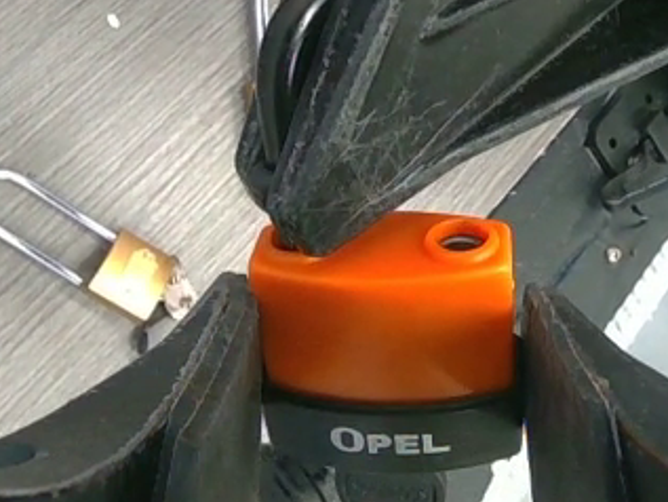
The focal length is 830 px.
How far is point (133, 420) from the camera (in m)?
0.082
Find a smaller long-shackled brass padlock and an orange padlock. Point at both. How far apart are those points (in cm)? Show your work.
Smaller long-shackled brass padlock: at (135, 273), depth ≈ 32.3 cm
Orange padlock: at (388, 346), depth ≈ 12.5 cm
Gap in the image plane ≈ 10.6 cm
Depth gap = 32.3 - 12.5 = 19.8 cm
Total distance = sqrt(gap in the image plane^2 + depth gap^2) = sqrt(10.6^2 + 19.8^2) = 22.5 cm
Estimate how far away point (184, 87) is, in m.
0.349
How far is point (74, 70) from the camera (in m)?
0.325
